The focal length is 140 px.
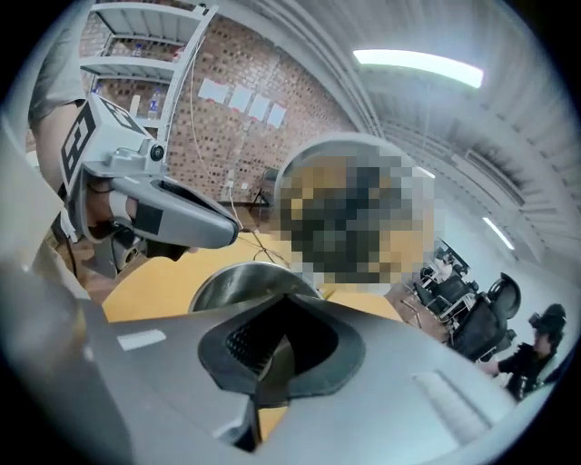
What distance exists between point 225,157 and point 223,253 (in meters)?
1.730

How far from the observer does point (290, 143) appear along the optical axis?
2071 millimetres

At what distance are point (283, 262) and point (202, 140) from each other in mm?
1766

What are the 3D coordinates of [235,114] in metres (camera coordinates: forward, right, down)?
(1.346, -0.654, -1.397)

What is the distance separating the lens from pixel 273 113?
5.197 ft

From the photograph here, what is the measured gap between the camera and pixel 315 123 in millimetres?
2044

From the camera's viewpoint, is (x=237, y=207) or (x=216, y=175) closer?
(x=216, y=175)

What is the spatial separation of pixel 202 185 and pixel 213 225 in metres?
2.036

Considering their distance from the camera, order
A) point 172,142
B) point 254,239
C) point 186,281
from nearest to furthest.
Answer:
point 186,281, point 254,239, point 172,142

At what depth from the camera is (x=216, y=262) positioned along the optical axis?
0.379 m

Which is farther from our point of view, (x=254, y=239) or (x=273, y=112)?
(x=273, y=112)

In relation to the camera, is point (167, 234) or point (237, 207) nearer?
point (167, 234)

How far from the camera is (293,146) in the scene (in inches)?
84.96

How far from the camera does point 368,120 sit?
2.174m

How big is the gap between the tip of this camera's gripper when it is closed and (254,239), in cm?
45.6

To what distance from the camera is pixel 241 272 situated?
148 millimetres

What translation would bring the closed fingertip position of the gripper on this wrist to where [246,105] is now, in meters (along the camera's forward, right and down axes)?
(1.229, -0.519, -1.579)

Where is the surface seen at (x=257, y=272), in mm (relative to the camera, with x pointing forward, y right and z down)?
(157, -37, 52)

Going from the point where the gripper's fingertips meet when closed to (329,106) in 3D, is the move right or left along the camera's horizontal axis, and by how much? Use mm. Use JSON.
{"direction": "right", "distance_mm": 730}

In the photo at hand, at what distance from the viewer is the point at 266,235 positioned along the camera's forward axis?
1.973 feet

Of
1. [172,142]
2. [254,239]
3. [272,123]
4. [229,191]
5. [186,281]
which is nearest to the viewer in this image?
[186,281]

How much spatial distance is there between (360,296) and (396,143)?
482.3cm

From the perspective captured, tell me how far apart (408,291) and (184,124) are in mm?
4564

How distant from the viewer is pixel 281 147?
204.8 cm

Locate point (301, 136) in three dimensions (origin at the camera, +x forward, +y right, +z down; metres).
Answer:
(2.108, 0.225, -1.578)

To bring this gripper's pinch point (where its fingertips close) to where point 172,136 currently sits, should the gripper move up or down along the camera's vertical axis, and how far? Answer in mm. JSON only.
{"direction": "up", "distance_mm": 1081}

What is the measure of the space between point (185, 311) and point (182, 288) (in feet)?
0.199
